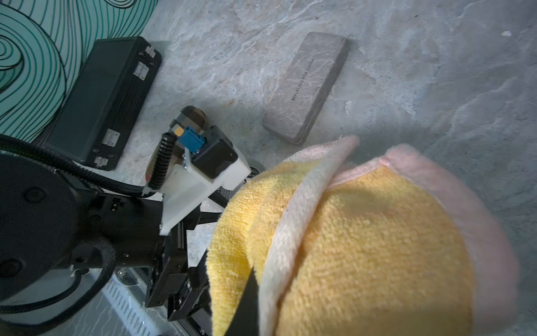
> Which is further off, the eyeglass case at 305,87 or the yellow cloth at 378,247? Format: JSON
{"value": "eyeglass case"}
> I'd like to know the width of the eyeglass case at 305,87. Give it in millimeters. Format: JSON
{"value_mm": 74}
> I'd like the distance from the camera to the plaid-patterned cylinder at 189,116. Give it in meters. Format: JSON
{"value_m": 0.351}
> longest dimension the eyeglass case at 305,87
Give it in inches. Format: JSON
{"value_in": 6.6}
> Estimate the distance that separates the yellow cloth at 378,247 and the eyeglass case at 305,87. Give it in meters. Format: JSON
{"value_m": 0.249}
